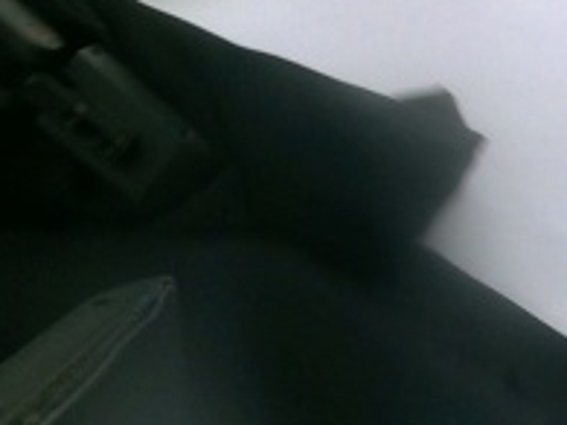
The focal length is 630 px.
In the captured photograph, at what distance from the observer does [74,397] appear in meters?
0.07

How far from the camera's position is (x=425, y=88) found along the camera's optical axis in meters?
0.29

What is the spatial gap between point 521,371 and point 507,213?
0.07 m

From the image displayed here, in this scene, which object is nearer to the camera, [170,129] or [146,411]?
[146,411]

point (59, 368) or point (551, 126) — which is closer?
point (59, 368)

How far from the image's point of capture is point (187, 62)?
0.17 metres

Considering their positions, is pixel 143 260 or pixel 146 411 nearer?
pixel 146 411

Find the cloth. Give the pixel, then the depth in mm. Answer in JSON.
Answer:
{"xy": [382, 403], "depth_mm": 141}

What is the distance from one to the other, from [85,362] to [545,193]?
0.626ft

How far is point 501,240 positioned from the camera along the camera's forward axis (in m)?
0.20

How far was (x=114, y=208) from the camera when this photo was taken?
0.17m

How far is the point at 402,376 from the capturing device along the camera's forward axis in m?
0.15

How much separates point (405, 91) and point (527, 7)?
136mm

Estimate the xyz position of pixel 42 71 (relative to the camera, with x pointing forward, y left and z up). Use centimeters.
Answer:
(14.0, 4.7, 2.8)

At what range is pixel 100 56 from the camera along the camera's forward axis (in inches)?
5.70

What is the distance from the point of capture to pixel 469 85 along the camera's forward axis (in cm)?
29.4

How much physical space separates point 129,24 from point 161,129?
41 millimetres

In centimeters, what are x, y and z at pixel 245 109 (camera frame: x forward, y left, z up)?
(16.9, 0.9, 2.6)
